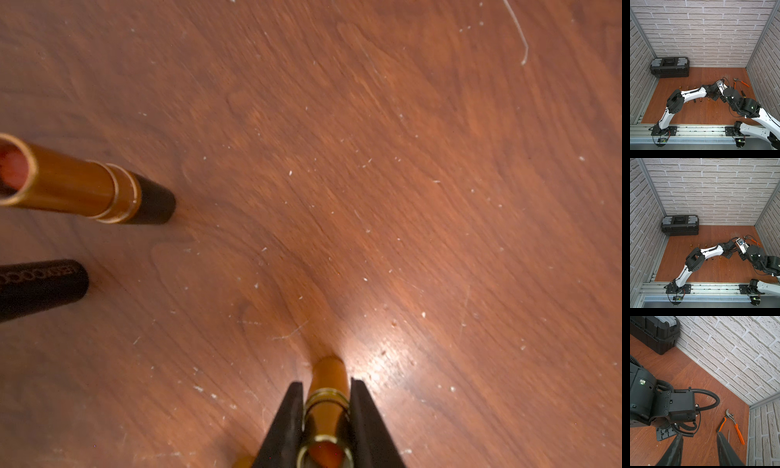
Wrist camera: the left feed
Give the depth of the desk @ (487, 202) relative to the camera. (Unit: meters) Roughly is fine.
Close to 0.14 m.

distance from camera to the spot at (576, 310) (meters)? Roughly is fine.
Maybe 0.14 m.

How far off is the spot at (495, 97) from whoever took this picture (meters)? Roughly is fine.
It's roughly 0.14 m from the lens.

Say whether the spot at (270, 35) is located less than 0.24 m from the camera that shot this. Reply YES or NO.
YES

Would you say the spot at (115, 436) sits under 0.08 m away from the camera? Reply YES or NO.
NO

